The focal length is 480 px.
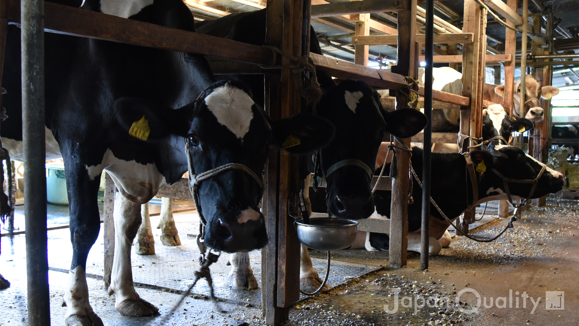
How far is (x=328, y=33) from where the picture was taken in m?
9.34

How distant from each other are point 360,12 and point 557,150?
9.90 meters

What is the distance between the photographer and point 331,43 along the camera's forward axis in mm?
9320

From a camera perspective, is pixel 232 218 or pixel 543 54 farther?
pixel 543 54

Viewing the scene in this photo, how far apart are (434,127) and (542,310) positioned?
4.79m

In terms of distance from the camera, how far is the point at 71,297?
8.62 feet

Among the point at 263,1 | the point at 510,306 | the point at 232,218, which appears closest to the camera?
the point at 232,218

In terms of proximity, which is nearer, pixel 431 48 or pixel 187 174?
pixel 431 48

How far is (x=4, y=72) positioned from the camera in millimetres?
3156

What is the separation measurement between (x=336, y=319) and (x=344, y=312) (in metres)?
0.16

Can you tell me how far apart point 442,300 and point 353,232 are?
3.60ft

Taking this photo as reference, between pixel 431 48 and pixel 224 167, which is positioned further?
pixel 431 48

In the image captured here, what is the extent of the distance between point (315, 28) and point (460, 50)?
659 centimetres

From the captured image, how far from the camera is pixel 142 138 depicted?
241 centimetres

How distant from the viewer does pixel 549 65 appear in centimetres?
991

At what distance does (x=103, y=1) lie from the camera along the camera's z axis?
3.12 meters

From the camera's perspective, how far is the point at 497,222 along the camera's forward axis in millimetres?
7285

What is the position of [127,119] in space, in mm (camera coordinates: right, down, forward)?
(-795, -214, 2348)

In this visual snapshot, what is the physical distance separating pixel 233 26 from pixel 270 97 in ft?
4.47

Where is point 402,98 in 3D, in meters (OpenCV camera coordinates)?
(0.99, -0.57, 4.22)

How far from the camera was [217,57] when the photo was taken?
2.51 metres

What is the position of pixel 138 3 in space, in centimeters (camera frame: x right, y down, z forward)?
(-98, -103, 311)

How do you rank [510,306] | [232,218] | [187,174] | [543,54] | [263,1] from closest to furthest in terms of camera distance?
[232,218] < [510,306] < [263,1] < [187,174] < [543,54]
